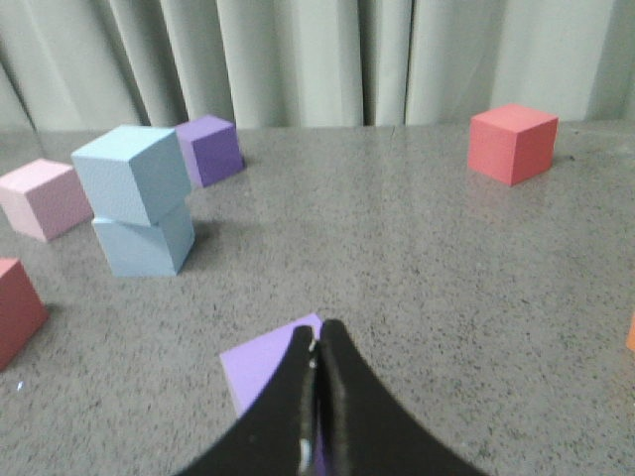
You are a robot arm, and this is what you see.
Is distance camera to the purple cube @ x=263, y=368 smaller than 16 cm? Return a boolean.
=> False
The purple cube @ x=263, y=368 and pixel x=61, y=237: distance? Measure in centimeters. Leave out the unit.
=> 35.9
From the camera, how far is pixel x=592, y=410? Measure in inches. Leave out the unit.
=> 11.4
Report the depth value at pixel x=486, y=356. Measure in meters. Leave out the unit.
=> 0.332
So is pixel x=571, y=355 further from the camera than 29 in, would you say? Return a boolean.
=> False
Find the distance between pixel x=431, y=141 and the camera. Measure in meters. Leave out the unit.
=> 0.631
